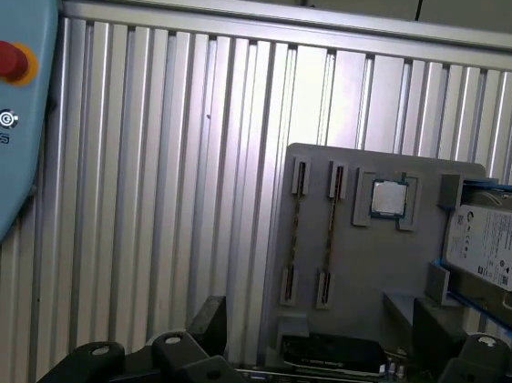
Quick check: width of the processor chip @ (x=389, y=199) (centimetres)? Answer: 3.3cm.
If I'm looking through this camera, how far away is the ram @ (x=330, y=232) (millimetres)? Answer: 358mm.
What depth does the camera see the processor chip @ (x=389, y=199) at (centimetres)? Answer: 35.1cm.
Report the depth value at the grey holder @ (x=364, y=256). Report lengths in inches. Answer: 14.4in.
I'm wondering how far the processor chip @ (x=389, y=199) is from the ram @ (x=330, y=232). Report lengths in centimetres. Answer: 6.6cm.
